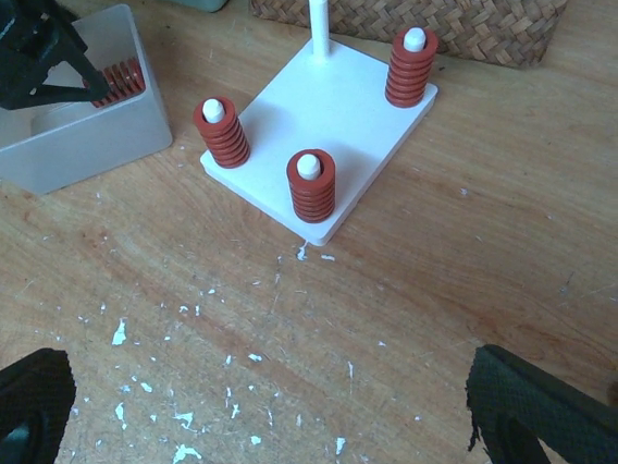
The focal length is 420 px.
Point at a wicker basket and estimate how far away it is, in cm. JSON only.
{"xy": [491, 11], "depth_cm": 29.9}
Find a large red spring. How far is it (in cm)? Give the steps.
Position in the image: (408, 68)
Opposite edges: (390, 64), (430, 71)
Apparent size = sqrt((430 - 390)^2 + (71 - 64)^2) = 41 px
Physical size: about 2.8 cm
Distance = focal length * physical size / apparent size = 420 * 2.8 / 41 = 28.7 cm
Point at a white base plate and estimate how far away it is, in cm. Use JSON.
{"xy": [329, 104], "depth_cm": 34.2}
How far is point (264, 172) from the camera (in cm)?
32.4
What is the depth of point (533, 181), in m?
0.303
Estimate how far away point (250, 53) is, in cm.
39.8
